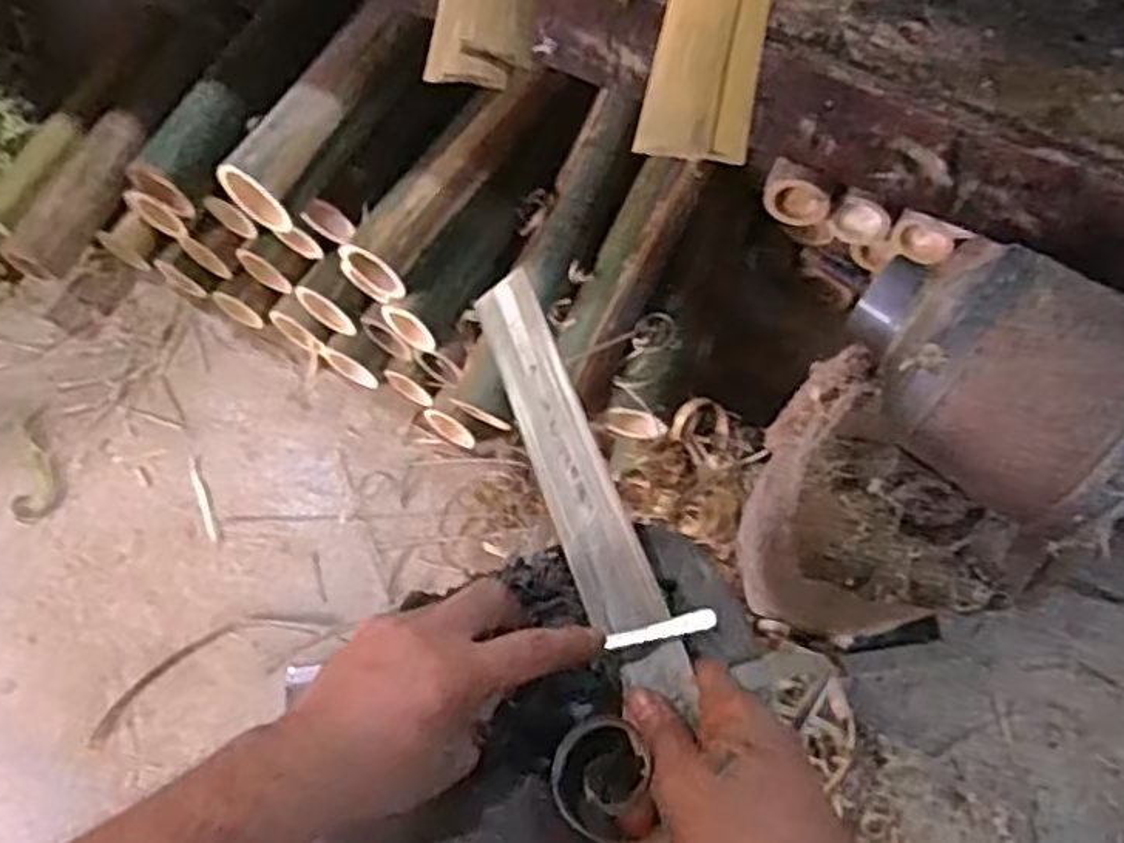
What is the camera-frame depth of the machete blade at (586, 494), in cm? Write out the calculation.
Edges: (500, 281), (685, 715)
Physical span parallel to the image plane: about 25.8 cm
Apparent span = sqrt((685 - 500)^2 + (715 - 281)^2) = 472 px
Focal length: about 890 px
Depth = focal length * physical span / apparent span = 890 * 25.8 / 472 = 48.6 cm
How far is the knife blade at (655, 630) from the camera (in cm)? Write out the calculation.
Edges: (603, 645), (717, 617)
Physical span parallel to the image plane: about 5.6 cm
Apparent span = sqrt((717 - 603)^2 + (645 - 617)^2) = 117 px
Depth = focal length * physical span / apparent span = 890 * 5.6 / 117 = 42.6 cm
